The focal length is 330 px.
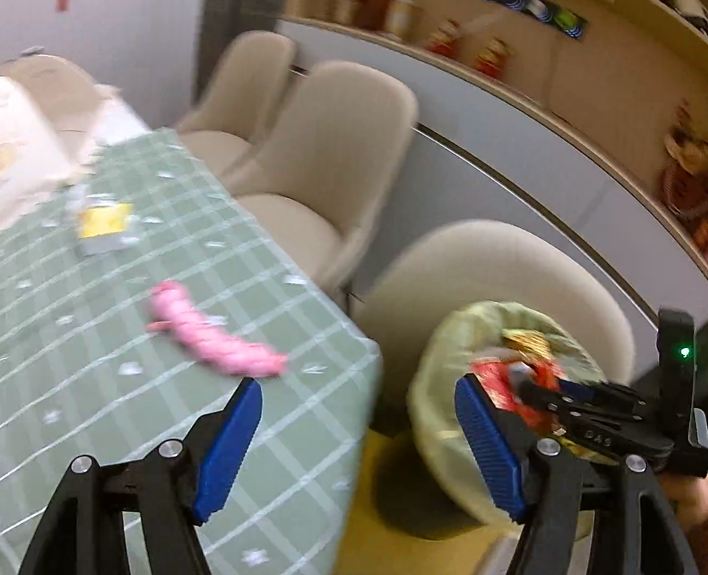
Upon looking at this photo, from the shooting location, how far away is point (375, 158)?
2.566ft

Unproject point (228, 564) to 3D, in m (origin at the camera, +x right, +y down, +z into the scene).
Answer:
(-0.094, 0.203, 0.167)

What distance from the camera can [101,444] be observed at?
0.19m

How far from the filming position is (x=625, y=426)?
0.15 m

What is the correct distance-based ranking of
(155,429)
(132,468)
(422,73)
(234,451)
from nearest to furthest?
(132,468) < (234,451) < (155,429) < (422,73)

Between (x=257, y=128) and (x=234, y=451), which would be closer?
(x=234, y=451)

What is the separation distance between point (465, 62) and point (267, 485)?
3.976 ft

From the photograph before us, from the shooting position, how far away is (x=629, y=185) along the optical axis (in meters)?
0.53

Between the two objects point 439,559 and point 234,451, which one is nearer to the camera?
point 234,451

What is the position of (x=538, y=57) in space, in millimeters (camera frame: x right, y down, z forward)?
(562, -719, 719)

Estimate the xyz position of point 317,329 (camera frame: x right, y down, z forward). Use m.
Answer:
(-0.036, 0.042, 0.328)

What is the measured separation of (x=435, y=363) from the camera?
284 mm

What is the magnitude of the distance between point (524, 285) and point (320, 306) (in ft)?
0.77

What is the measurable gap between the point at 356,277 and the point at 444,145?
630 mm

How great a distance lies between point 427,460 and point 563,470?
20.3 cm

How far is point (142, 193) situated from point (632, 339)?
703 millimetres

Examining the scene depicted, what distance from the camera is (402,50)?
764 millimetres

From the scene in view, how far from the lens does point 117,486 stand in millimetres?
59

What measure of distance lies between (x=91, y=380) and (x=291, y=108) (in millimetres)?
873

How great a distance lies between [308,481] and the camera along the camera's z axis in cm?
22.9

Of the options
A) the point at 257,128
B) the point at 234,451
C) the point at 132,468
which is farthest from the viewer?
the point at 257,128

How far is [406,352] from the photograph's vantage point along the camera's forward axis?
1.249 ft

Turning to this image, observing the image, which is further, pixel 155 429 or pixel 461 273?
pixel 461 273
